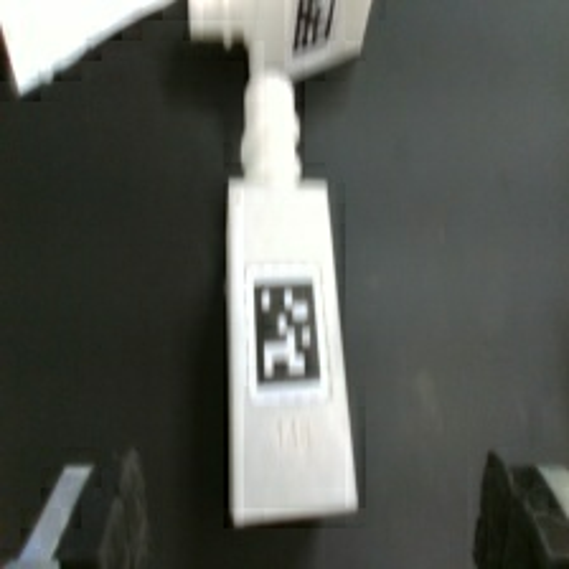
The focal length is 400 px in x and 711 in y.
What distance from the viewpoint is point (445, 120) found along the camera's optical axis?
0.21 meters

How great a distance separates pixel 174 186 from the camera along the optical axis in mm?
174

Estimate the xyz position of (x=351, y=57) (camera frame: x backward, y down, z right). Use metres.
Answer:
(-0.211, -0.066, 0.033)

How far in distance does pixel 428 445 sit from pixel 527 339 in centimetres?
5.9

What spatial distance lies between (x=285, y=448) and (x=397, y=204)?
10.1 centimetres

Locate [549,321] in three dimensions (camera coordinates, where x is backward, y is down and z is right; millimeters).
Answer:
(-183, 11, 119)

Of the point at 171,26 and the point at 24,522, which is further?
the point at 171,26

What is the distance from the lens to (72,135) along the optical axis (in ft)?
0.57

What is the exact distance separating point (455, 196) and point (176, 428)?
141 millimetres

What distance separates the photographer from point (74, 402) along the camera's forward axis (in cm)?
14.4

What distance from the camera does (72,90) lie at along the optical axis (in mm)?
180

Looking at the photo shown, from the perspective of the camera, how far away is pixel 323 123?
0.20 meters

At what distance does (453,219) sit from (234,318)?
4.65 inches

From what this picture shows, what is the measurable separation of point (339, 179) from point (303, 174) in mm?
17

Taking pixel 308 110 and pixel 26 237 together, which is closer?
pixel 26 237

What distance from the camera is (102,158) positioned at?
0.567 feet

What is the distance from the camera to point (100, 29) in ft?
0.63

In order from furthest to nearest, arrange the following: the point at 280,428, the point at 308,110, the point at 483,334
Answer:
the point at 308,110
the point at 483,334
the point at 280,428

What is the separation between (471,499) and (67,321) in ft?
0.52

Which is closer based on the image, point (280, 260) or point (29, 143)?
point (280, 260)

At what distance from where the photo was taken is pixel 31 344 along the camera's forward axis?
0.15 meters

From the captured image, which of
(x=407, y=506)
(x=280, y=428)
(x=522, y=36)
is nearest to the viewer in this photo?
(x=280, y=428)

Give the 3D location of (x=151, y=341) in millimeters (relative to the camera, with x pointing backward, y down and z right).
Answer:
(-154, 13, -53)
